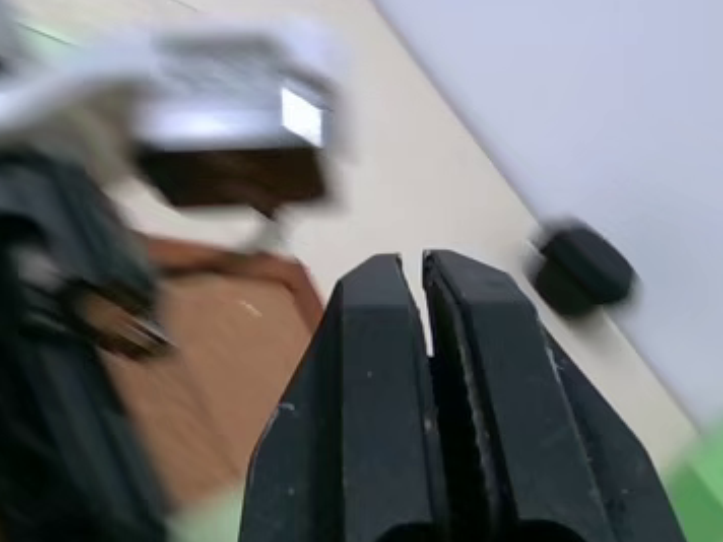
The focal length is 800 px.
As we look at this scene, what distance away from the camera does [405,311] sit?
0.257 ft

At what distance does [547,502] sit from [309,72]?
101 millimetres

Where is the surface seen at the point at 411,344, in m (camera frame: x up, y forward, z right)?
(-0.007, 0.074, 0.004)

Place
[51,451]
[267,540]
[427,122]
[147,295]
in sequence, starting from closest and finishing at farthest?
[267,540]
[51,451]
[147,295]
[427,122]

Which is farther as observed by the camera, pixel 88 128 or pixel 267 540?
pixel 88 128

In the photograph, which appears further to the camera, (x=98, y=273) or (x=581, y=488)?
(x=98, y=273)

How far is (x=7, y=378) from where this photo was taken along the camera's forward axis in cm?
13.5

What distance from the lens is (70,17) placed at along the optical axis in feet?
1.49

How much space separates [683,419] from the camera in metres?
0.64

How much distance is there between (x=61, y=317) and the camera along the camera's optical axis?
141mm

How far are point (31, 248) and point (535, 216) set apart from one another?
0.65 metres

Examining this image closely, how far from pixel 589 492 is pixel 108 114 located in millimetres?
112

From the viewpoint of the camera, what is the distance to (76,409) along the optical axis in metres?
0.13

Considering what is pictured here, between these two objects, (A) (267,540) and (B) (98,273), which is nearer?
(A) (267,540)

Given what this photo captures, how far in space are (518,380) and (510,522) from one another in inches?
0.52

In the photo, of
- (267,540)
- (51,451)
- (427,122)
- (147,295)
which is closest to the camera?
(267,540)

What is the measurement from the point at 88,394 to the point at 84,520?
2.2cm

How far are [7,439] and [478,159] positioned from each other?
665 millimetres

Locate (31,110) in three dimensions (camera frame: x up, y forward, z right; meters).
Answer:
(0.029, 0.140, -0.060)

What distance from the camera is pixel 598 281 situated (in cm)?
60.5

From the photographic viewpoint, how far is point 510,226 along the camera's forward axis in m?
0.69

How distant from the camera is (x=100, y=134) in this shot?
0.482ft

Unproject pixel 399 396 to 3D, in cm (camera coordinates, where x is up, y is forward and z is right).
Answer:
(-1.1, 6.9, 0.3)
